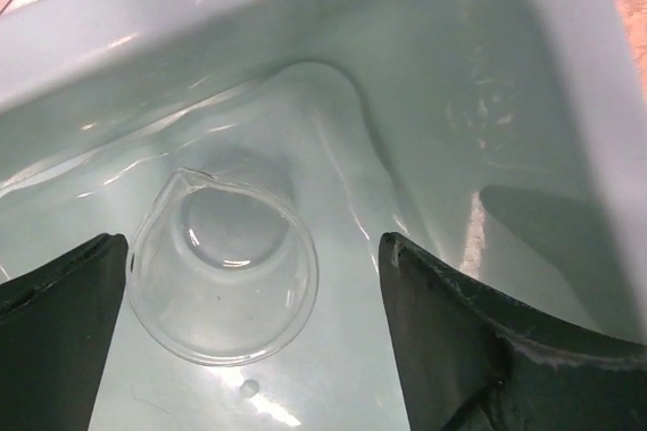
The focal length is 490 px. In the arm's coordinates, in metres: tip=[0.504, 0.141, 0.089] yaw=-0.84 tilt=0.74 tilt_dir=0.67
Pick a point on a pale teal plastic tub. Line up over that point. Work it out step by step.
Pale teal plastic tub: pixel (492, 32)
Spot straight below the gripper: (250, 207)
Offset right in the picture ~ 0.037 m
Offset up in the picture ~ 0.052 m
Picture right, in the arm's axes = (cos(yaw), sin(yaw)) = (cos(-0.84), sin(-0.84)) = (0.667, -0.745)
Picture up, in the arm's axes = (-sin(yaw), cos(yaw)) = (0.745, 0.667)
Move = offset right * picture right + offset up * picture up = 0.037 * (0.667, -0.745) + 0.052 * (0.745, 0.667) = (0.063, 0.007) m
New position = tip + move = (0.504, 0.141) + (0.063, 0.007) = (0.567, 0.148) m
Length of the move = sqrt(0.063**2 + 0.007**2) = 0.063 m
Already lined up (within 0.02 m)? 0.063 >= 0.02, so no
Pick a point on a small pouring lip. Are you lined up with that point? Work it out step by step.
Small pouring lip: pixel (185, 180)
Spot straight below the gripper: (250, 207)
Offset right in the picture ~ -0.028 m
Offset up in the picture ~ 0.013 m
Picture right, in the arm's axes = (cos(yaw), sin(yaw)) = (cos(-0.84), sin(-0.84)) = (0.667, -0.745)
Picture up, in the arm's axes = (-sin(yaw), cos(yaw)) = (0.745, 0.667)
Move = offset right * picture right + offset up * picture up = -0.028 * (0.667, -0.745) + 0.013 * (0.745, 0.667) = (-0.009, 0.030) m
New position = tip + move = (0.504, 0.141) + (-0.009, 0.030) = (0.495, 0.171) m
Length of the move = sqrt((-0.009)**2 + 0.030**2) = 0.031 m
Lined up (within 0.02 m)? 0.031 >= 0.02, so no
